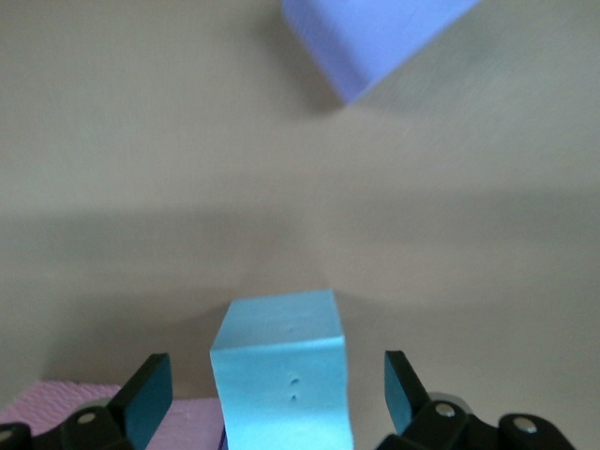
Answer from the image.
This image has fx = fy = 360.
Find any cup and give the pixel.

not visible

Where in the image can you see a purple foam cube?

(370, 37)

